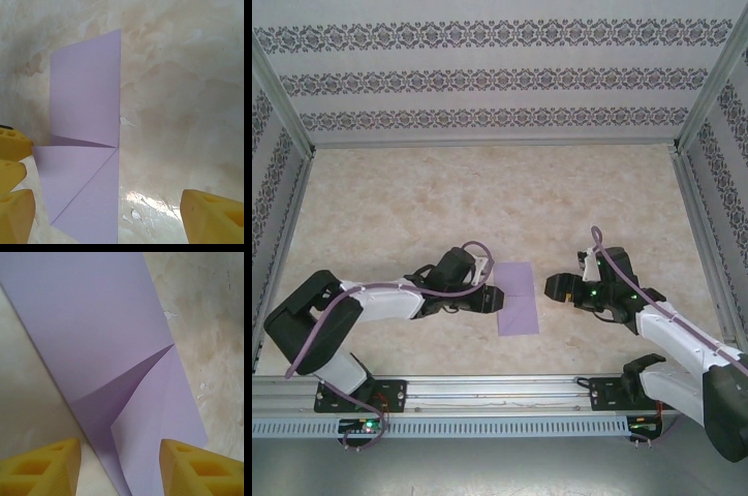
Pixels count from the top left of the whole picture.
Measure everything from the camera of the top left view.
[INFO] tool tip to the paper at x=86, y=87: 12.1 cm
